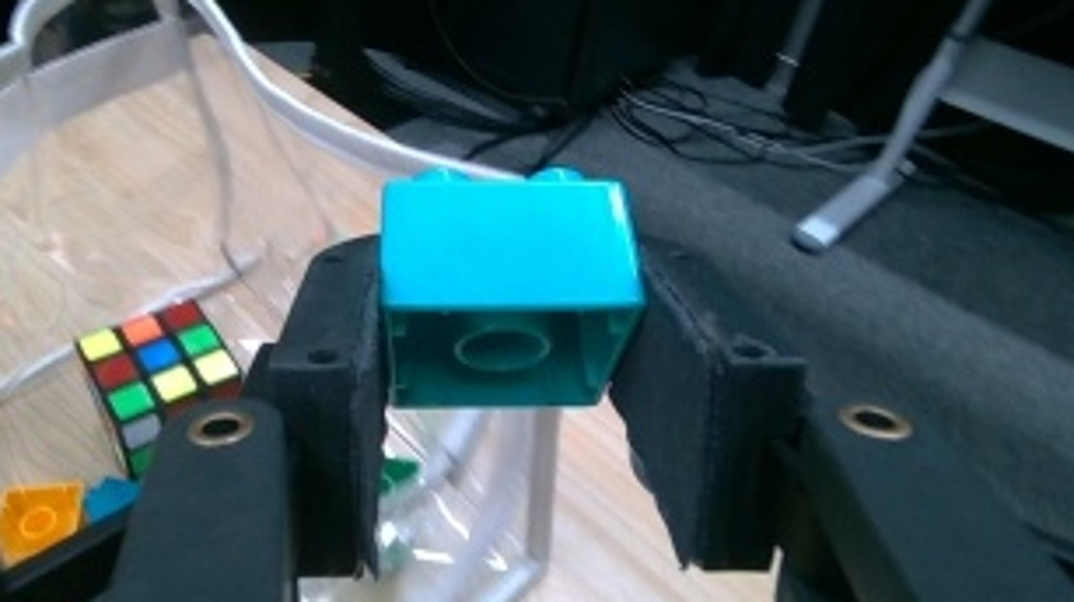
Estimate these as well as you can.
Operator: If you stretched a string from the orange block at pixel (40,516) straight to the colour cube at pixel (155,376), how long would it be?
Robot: Looks like 2.8 inches.
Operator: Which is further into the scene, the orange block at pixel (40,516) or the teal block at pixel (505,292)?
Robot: The orange block is farther.
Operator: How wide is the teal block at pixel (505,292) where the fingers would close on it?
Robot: Maybe 1.1 inches.
